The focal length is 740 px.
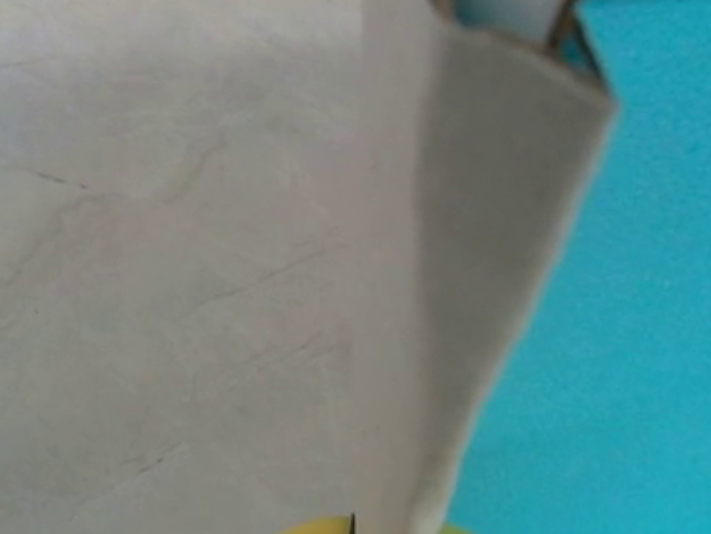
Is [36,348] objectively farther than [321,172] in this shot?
No

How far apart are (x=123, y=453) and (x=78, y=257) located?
7.3cm

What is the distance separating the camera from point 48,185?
27.5 centimetres

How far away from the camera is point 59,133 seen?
0.946 feet

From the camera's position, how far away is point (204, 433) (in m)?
0.24

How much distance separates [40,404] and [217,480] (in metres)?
0.06

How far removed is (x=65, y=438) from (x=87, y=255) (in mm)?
67

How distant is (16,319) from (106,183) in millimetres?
64

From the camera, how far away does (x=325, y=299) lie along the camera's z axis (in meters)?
0.28

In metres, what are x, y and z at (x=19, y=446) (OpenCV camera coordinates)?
(-0.102, 0.054, 0.225)

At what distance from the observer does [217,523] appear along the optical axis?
0.755ft

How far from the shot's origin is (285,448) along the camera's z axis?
24.9 centimetres

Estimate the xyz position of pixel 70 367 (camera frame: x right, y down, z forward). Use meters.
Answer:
(-0.093, 0.033, 0.242)

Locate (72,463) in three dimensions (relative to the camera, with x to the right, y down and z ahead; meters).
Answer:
(-0.087, 0.060, 0.227)

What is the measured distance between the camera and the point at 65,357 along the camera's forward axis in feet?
0.80

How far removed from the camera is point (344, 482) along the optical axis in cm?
24.9

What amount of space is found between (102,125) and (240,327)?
101 mm

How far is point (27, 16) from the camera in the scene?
1.029ft

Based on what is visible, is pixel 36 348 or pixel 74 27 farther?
pixel 74 27

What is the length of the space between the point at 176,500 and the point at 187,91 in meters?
0.17

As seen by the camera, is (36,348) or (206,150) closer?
(36,348)
